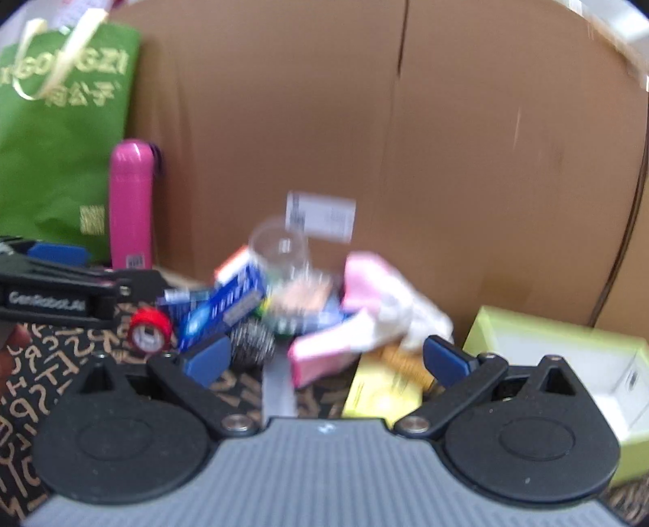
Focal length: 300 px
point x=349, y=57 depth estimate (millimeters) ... 270
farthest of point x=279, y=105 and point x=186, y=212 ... point x=186, y=212
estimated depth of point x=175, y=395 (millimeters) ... 66
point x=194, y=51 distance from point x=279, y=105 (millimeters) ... 162
